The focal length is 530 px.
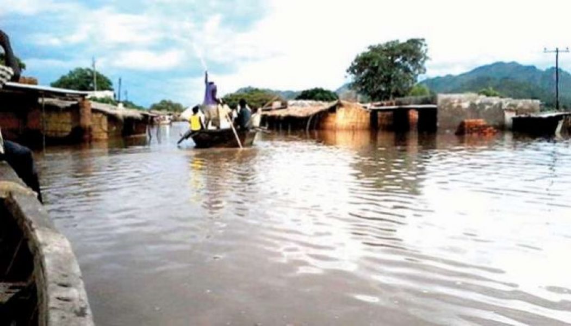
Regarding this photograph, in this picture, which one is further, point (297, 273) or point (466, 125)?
point (466, 125)

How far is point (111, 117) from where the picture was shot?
2677 cm

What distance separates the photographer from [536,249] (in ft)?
16.6

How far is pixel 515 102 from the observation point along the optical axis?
35.0 m

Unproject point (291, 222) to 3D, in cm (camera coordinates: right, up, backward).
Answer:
(8, -72, -642)

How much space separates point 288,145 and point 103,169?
34.0 feet

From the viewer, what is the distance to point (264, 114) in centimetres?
4525

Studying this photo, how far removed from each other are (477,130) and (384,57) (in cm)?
2162

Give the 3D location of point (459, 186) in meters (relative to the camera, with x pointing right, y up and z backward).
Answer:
(3.02, -0.40, -9.19)

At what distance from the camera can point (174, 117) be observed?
6806 cm

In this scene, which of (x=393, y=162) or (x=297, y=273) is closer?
(x=297, y=273)

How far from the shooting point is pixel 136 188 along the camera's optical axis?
935 cm

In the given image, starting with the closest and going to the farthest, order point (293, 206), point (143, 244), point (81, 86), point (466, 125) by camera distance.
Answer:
1. point (143, 244)
2. point (293, 206)
3. point (466, 125)
4. point (81, 86)

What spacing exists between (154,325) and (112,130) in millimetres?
26977

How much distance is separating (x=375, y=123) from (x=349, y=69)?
16000mm

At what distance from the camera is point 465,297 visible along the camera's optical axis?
3.88 meters

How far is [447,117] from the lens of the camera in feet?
105

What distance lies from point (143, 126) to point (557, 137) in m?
24.8

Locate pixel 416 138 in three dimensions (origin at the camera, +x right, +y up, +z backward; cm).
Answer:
(633, 117, -2569)

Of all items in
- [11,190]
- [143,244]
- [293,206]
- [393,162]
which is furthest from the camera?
[393,162]

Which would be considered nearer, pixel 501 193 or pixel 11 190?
pixel 11 190

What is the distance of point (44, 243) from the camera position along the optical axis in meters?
2.63

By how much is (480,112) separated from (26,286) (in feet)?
108
